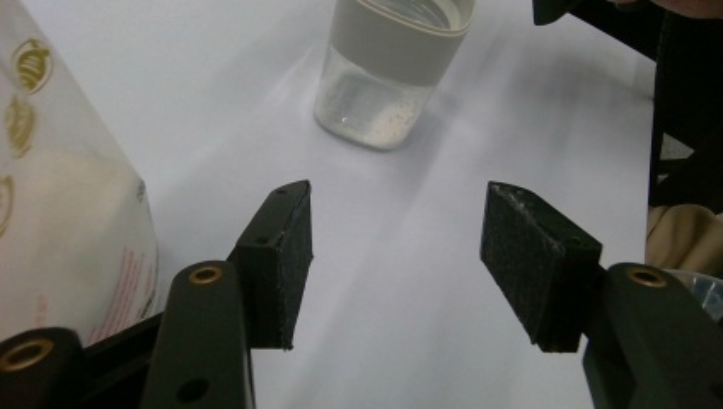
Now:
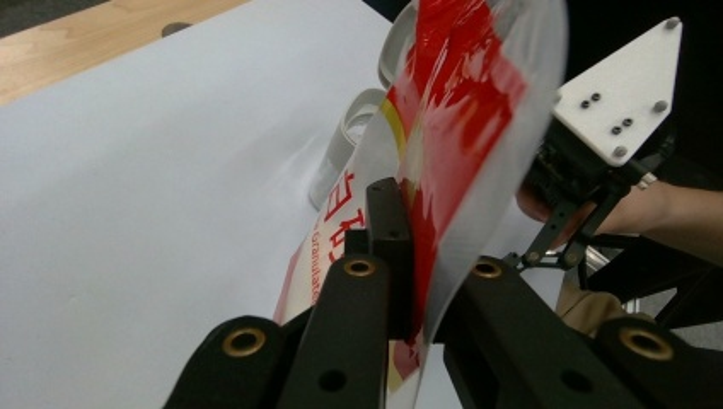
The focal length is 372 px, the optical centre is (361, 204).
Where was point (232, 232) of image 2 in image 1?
[220, 169]
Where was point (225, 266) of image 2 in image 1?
[217, 212]
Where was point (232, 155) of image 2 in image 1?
[209, 77]
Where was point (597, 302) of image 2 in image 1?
[687, 214]
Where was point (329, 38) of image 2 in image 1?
out of view
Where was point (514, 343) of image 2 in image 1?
on the gripper
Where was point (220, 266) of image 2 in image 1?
[210, 212]
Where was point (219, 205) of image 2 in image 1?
[198, 137]
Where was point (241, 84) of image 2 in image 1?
out of view
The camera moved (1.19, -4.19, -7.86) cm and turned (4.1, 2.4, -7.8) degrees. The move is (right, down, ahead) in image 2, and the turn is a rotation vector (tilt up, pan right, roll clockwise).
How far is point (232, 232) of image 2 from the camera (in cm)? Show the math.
In image 1: (220, 169)
Lens distortion: small
Without the rotation = (220, 169) rotated by (-4.1, -2.4, 7.8) degrees = (207, 175)
Disparity in y = 175 − 232 = -57 px
Pixels from centre = 175 − 204 = -29 px
Depth = (focal length × move down − pixels from centre × move ahead) ÷ disparity = (372 × (-4.19) − (-29) × (-7.86)) ÷ (-57) = (-1558.68 − 227.94) ÷ (-57) = -1786.62 ÷ (-57) = 31.3 cm
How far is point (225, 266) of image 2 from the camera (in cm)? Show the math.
In image 1: (217, 212)
Lens distortion: small
Without the rotation = (217, 212) rotated by (-4.1, -2.4, 7.8) degrees = (197, 218)
Disparity in y = 218 − 266 = -48 px
Pixels from centre = 218 − 204 = 14 px
Depth = (focal length × move down − pixels from centre × move ahead) ÷ disparity = (372 × (-4.19) − 14 × (-7.86)) ÷ (-48) = (-1558.68 − (-110.04)) ÷ (-48) = -1448.64 ÷ (-48) = 30.2 cm
